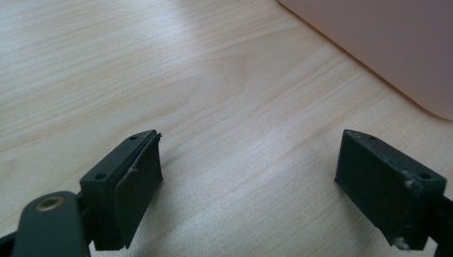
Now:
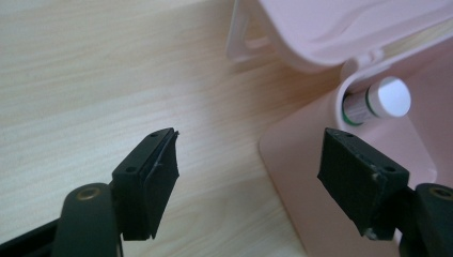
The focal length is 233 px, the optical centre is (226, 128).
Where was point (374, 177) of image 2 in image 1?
on the gripper
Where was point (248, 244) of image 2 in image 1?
[301, 110]
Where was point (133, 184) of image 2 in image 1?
on the gripper
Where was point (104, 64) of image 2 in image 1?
out of view
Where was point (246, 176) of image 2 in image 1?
[268, 30]
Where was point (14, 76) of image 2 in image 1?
out of view
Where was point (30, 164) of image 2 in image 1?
out of view
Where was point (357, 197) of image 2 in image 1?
on the gripper
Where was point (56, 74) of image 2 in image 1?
out of view
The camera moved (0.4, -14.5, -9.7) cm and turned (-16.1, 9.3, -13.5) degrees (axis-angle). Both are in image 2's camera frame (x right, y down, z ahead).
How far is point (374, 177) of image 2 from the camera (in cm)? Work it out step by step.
In image 1: it moves with the camera, so can't triangulate
Depth by eye ≈ 6.9 cm
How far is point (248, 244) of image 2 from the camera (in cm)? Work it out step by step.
In image 1: (301, 110)
Lens distortion: small
With the camera's turn undone = (301, 110) rotated by (16.1, -9.3, 13.5) degrees = (274, 58)
Parallax in y = 58 − 244 = -186 px
Pixels from centre = 58 − 128 = -70 px
Depth = (focal length × move down − pixels from centre × move ahead) ÷ parallax = (233 × (-14.5) − (-70) × (-9.7)) ÷ (-186) = (-3378.5 − 679) ÷ (-186) = -4057.5 ÷ (-186) = 21.8 cm
